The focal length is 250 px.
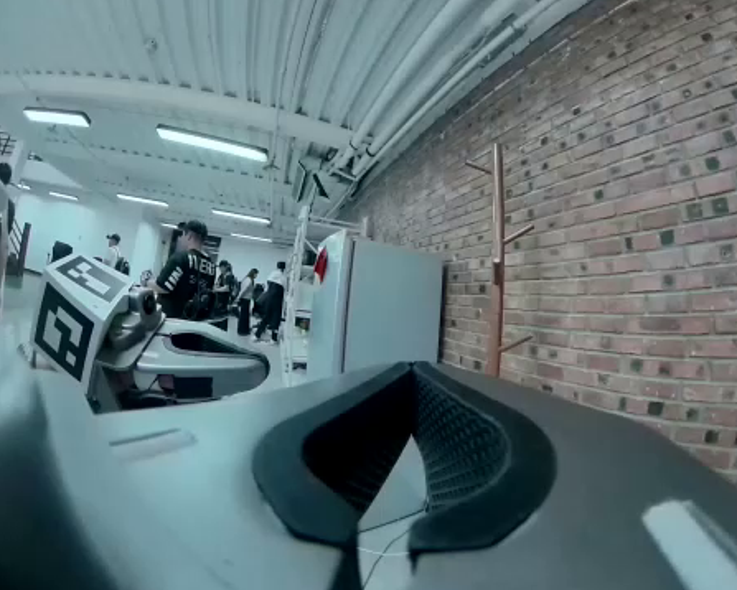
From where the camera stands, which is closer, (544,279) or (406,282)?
(544,279)

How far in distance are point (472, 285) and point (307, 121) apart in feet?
7.450

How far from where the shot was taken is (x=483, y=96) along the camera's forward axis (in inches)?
39.88

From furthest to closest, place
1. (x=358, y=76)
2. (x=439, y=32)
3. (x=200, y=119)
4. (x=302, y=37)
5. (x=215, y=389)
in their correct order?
(x=200, y=119)
(x=358, y=76)
(x=302, y=37)
(x=439, y=32)
(x=215, y=389)

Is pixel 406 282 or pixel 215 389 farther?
pixel 406 282

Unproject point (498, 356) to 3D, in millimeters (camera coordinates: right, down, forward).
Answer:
(318, 166, 571)

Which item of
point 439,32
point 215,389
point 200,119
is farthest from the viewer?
point 200,119

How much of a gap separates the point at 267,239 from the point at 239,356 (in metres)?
4.460

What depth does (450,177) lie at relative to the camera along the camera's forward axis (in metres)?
1.296

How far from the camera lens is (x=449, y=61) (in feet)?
2.997

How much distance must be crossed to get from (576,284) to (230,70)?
9.389 feet

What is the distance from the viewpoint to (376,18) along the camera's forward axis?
3.266 feet

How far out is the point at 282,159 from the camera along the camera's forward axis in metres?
2.989

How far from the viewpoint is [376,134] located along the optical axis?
1852mm

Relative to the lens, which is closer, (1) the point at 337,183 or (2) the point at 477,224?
(2) the point at 477,224

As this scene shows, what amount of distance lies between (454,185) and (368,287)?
779mm

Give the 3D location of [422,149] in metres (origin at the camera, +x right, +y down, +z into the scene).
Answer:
(0.384, -1.098, 1.636)

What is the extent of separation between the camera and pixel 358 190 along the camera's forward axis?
3.104 meters

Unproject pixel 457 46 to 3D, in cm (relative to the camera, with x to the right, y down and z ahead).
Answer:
(39.5, -123.4, 81.3)

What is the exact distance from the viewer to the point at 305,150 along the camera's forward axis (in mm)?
2780

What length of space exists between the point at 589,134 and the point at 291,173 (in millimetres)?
3675

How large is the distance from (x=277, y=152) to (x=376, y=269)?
2.693 metres

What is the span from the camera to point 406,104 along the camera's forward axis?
1.324 m
